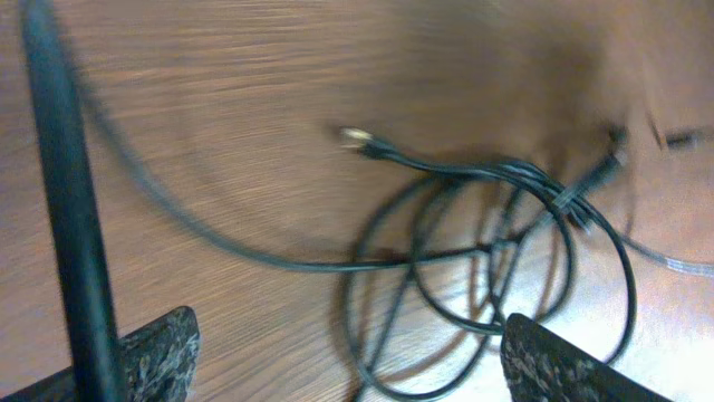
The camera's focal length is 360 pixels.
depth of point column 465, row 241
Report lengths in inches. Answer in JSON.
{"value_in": 11}
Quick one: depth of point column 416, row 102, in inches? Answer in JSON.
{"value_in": 11}
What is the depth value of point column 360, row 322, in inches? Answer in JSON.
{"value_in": 9}
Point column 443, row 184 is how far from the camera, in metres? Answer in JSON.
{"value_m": 0.27}
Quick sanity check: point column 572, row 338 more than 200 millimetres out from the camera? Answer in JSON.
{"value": true}
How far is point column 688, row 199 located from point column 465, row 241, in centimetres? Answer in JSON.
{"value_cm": 33}
